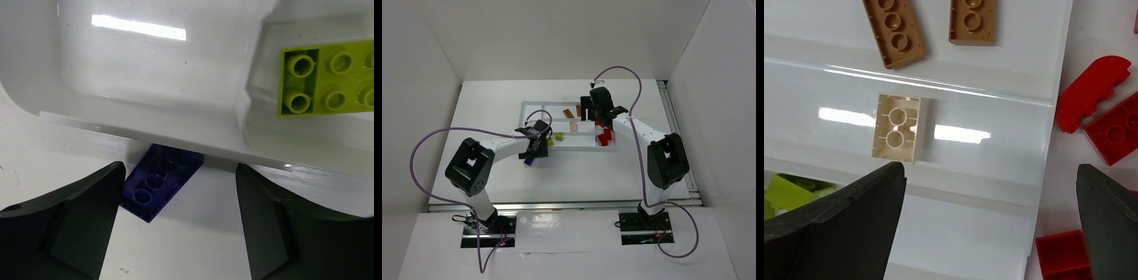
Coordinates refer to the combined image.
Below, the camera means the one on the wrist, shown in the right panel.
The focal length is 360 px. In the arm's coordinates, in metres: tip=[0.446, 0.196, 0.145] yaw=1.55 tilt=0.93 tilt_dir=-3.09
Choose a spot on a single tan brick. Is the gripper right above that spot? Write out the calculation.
Single tan brick: at (897, 126)
Spot straight below the gripper: (1012, 159)
Gap right in the picture ≈ -0.080 m
Gap up in the picture ≈ 0.024 m
Picture right, in the arm's axes = (cos(yaw), sin(yaw)) = (cos(1.55), sin(1.55)) = (0.021, 1.000)
Picture up, in the arm's axes = (-sin(yaw), cos(yaw)) = (-1.000, 0.021)
Move = gap right × picture right + gap up × picture up = -0.080 × (0.021, 1.000) + 0.024 × (-1.000, 0.021) = (-0.026, -0.079) m
New position = tip + move = (0.446, 0.196) + (-0.026, -0.079) = (0.420, 0.117) m
Distance to move = √((-0.026)² + (-0.079)²) = 0.083 m
Lined up (within 0.02 m)? 0.083 ≥ 0.02, so no
